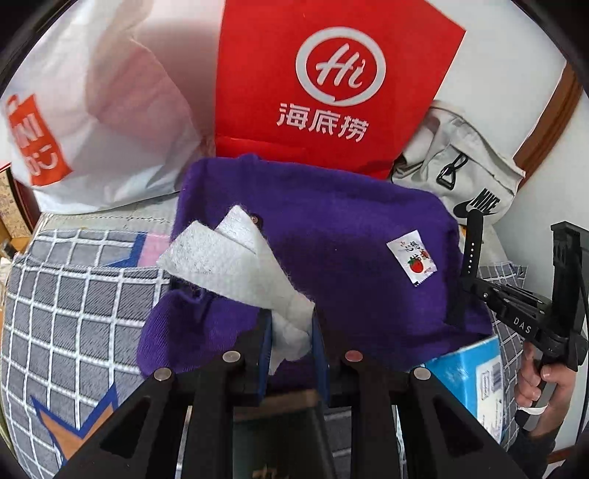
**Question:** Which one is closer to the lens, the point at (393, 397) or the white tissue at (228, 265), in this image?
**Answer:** the point at (393, 397)

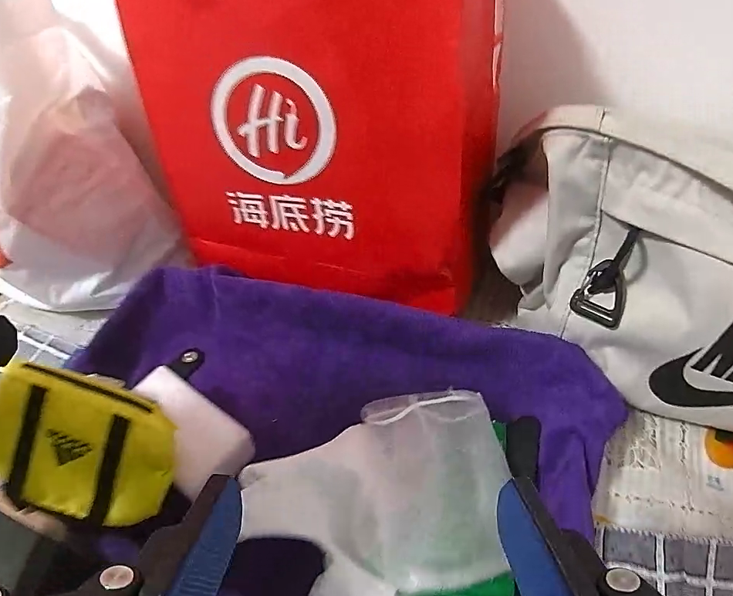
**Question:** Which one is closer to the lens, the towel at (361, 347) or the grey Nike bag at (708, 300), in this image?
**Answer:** the grey Nike bag

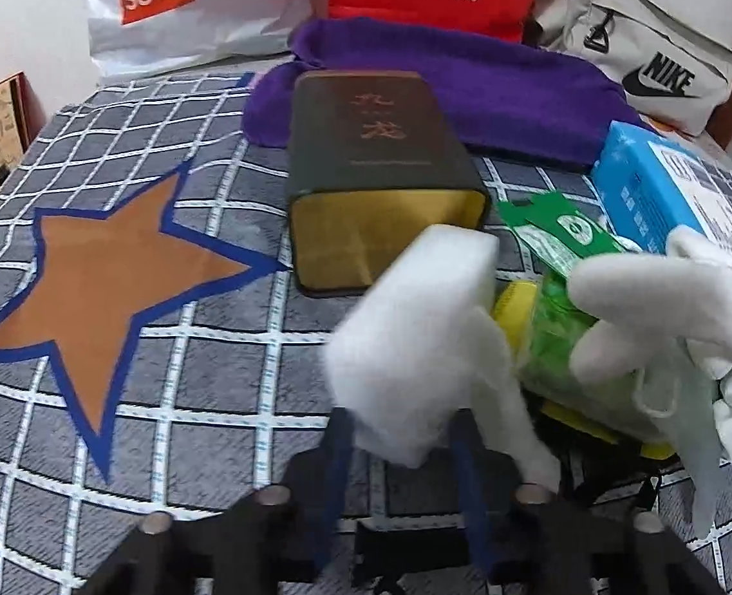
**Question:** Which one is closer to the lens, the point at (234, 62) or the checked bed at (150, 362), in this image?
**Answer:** the checked bed at (150, 362)

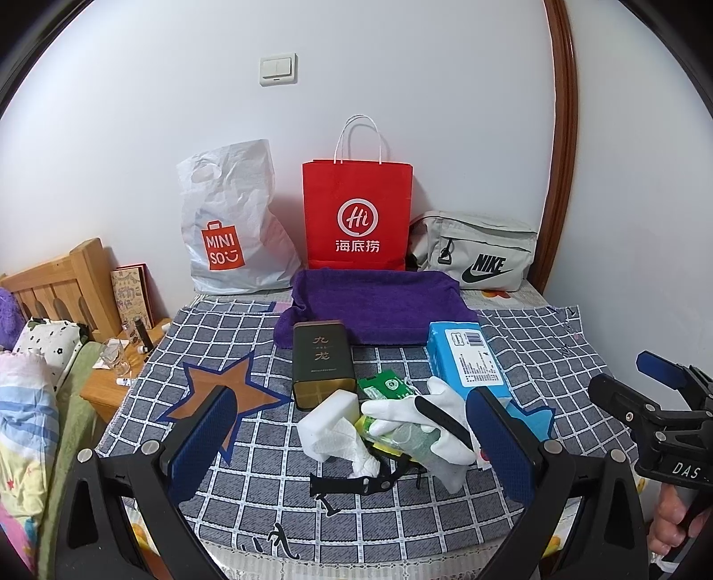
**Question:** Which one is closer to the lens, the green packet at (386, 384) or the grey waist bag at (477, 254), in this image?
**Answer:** the green packet

